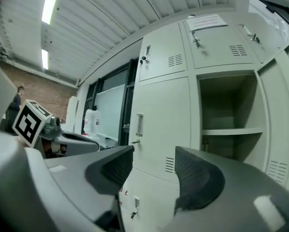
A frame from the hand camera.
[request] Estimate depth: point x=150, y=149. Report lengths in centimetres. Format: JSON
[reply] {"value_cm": 34.2}
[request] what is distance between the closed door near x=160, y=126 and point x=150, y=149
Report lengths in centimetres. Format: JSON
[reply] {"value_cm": 10.9}
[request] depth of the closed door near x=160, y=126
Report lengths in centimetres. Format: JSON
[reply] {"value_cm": 32.6}
